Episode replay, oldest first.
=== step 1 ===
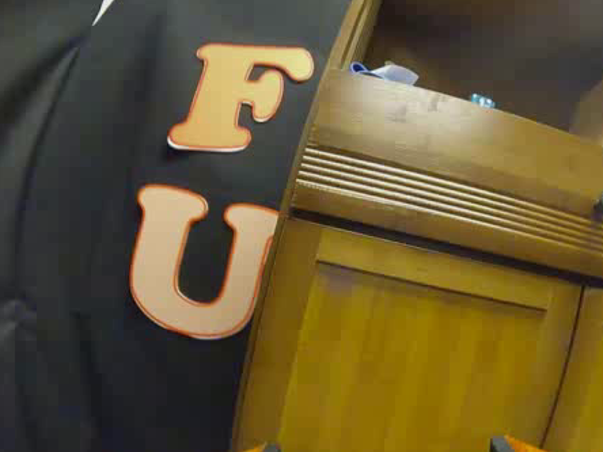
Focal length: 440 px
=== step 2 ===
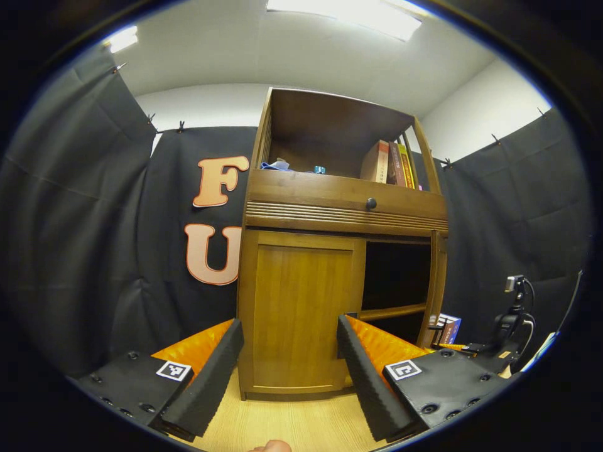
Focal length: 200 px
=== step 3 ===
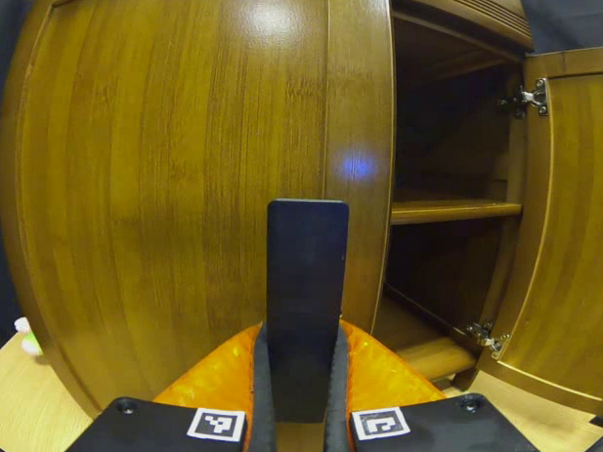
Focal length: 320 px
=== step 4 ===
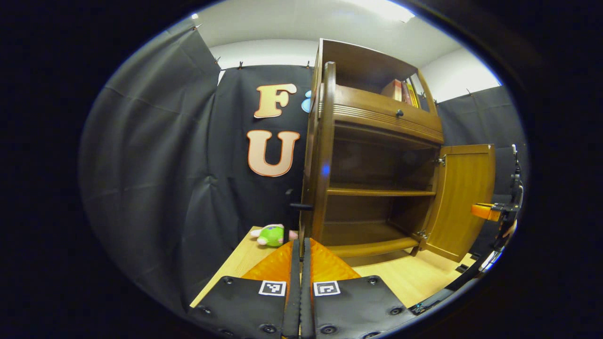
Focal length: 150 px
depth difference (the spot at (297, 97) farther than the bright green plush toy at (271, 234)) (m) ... 0.251
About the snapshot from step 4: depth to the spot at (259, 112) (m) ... 0.871
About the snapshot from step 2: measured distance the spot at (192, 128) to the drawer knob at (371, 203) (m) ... 1.184
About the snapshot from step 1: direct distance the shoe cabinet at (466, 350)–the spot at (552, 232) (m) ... 0.144
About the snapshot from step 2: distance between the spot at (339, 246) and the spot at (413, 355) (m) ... 0.365
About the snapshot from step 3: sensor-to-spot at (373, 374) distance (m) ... 0.094
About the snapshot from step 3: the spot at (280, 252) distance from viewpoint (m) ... 0.110
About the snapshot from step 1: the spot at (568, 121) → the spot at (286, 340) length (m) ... 0.753
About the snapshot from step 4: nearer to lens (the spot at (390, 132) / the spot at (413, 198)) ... spot at (390, 132)
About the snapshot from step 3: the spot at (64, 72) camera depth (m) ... 0.131
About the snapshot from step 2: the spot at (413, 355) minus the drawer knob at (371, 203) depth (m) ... -0.377
